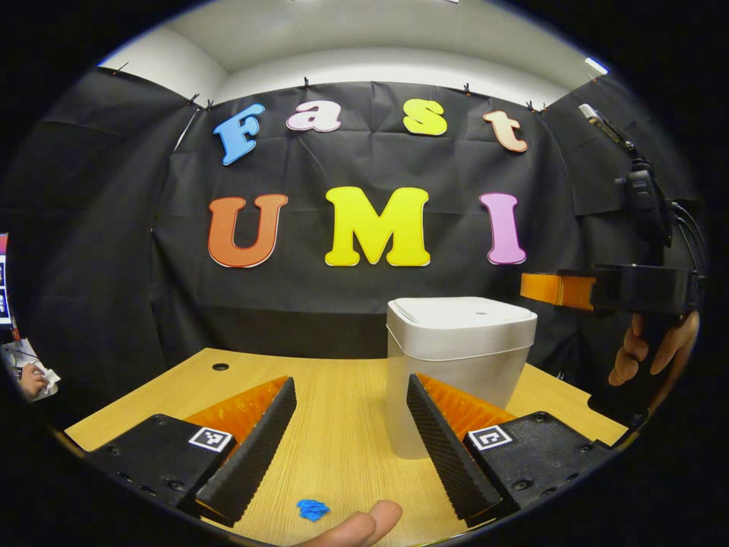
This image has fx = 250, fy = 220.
Query: is the wooden tabletop located at (x=336, y=425) more distant from the lens than the white garbage bin located at (x=457, y=365)
Return a boolean.
Result: True
Query: What's the range from the camera to point (x=381, y=249)? In inches, please. No need to be exact.
Result: ~29 in
Query: What distance separates point (x=340, y=215) from the camera? In inches, please. No need to be exact.
Result: ~29 in
Query: Identify whichever of point (x=153, y=292) and point (x=531, y=143) lies farther from the camera.
Result: Point (x=531, y=143)
